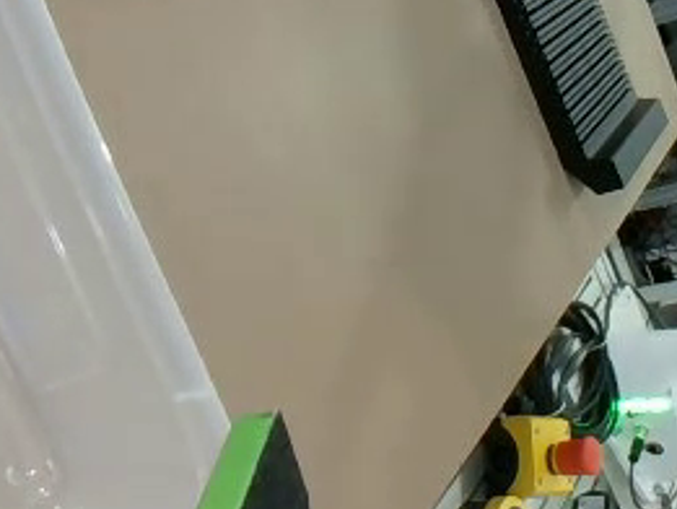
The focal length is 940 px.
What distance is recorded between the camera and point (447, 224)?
669mm

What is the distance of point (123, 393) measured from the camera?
356 mm

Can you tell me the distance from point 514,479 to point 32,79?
67.6cm

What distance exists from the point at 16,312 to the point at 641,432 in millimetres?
842

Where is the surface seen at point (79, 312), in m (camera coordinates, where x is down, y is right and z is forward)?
(0.023, -0.099, 0.351)

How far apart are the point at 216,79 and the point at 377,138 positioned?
143 mm

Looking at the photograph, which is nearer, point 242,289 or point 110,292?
point 110,292

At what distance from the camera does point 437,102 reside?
2.248ft

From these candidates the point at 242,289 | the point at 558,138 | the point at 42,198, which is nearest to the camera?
the point at 42,198

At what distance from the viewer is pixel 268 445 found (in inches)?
5.33

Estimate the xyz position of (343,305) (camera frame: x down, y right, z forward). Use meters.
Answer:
(0.030, 0.003, 0.564)

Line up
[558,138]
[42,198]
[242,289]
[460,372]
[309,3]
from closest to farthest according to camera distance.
[42,198] < [242,289] < [309,3] < [460,372] < [558,138]

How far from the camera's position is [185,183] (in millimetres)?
485

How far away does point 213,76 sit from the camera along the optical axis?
515 mm

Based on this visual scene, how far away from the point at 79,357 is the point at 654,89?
33.19 inches

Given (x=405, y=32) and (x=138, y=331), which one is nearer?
(x=138, y=331)

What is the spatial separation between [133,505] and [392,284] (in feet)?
0.885

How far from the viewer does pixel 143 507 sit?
0.376m

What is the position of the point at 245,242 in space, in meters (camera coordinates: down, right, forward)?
(-0.006, -0.051, 0.512)

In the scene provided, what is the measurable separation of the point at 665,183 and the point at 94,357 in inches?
105.23

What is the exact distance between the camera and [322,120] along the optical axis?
0.580 metres

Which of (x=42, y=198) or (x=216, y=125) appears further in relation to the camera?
(x=216, y=125)

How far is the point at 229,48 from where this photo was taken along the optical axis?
20.80 inches
